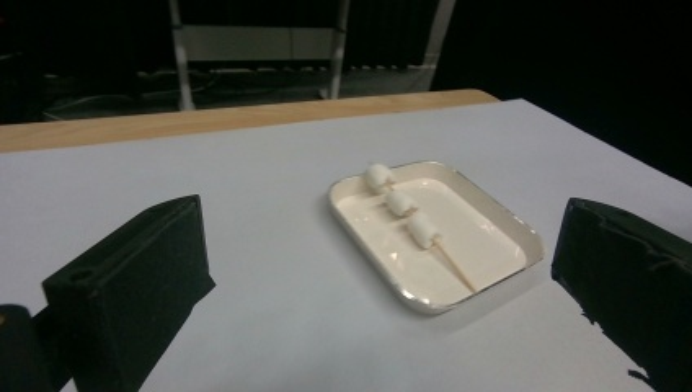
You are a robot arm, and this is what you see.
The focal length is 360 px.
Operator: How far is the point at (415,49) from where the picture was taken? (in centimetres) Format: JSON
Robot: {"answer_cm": 253.4}
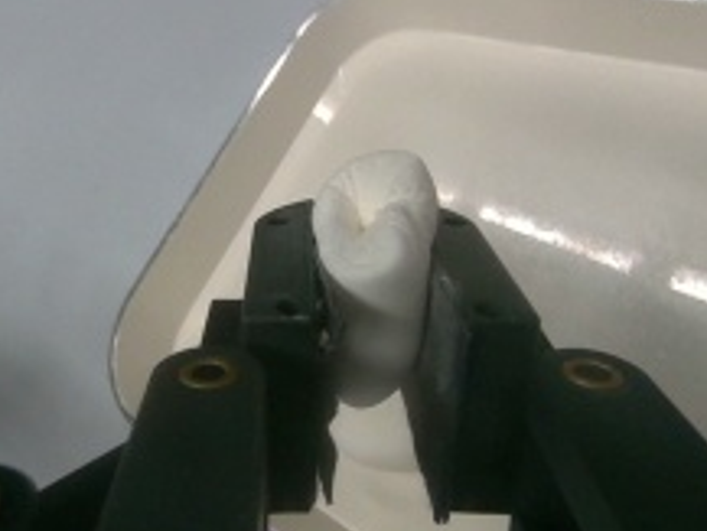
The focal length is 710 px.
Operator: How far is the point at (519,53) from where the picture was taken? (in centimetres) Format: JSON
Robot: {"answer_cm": 20.0}
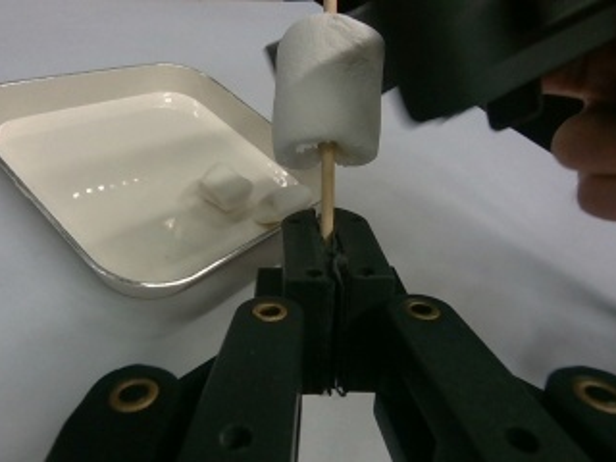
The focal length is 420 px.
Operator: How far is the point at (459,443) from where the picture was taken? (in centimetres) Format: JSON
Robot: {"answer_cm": 5.1}
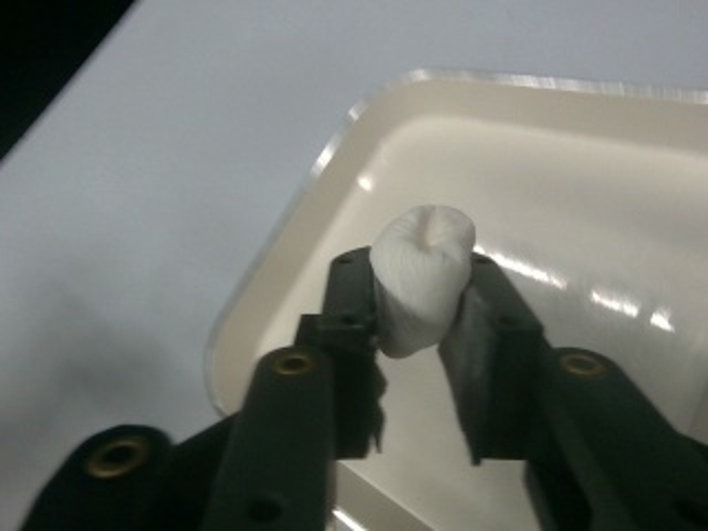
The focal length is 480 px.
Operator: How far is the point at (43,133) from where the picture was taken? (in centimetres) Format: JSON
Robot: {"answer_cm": 38.5}
